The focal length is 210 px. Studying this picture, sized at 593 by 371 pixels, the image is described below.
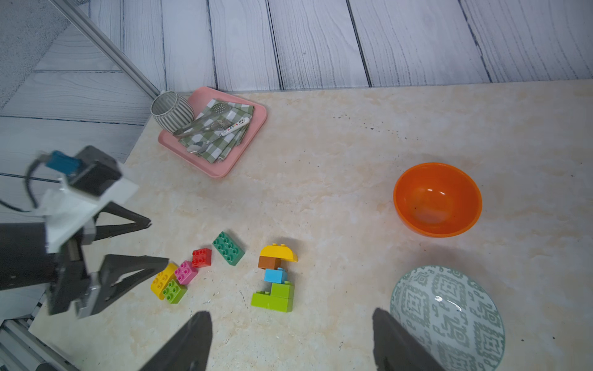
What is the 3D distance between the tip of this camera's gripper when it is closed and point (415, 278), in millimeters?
254

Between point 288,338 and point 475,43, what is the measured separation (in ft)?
1.89

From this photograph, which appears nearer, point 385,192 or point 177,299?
point 385,192

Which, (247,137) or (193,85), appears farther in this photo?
(193,85)

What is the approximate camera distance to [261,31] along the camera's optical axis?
49.8cm

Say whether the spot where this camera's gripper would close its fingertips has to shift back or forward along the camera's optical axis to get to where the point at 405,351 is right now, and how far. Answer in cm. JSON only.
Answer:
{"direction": "back", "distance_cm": 2.8}

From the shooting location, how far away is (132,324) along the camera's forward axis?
43.7 centimetres

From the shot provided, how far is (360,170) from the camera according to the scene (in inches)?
16.07

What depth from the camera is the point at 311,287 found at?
0.36 m

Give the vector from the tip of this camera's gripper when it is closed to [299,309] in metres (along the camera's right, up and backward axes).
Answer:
(0.010, -0.126, -0.256)

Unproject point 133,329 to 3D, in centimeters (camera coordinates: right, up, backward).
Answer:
(-33.3, -25.7, -43.3)

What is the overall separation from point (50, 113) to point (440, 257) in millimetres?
956

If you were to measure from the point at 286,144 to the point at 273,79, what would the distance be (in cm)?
19.1

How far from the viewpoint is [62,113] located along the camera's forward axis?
1.889 ft

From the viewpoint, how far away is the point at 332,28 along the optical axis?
443 millimetres

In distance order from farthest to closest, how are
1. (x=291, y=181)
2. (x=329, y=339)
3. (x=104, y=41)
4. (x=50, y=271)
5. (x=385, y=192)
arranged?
(x=104, y=41)
(x=291, y=181)
(x=385, y=192)
(x=329, y=339)
(x=50, y=271)

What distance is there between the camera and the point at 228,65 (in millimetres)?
570

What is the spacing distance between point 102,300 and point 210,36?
59.8 centimetres

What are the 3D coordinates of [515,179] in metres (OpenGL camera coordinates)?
(0.348, 0.026, -0.324)

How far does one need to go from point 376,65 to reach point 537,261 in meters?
0.42

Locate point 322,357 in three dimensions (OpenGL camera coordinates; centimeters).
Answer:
(4.6, -22.8, -31.7)

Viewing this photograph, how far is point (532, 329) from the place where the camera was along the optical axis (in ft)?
0.85

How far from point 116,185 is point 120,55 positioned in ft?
2.16

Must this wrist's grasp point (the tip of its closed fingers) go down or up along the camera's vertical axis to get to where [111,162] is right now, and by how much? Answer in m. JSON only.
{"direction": "up", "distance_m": 0.081}

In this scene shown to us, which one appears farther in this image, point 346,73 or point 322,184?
point 346,73

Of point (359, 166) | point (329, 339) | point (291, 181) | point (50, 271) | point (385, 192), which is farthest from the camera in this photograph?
point (291, 181)

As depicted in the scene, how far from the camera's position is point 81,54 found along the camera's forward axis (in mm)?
575
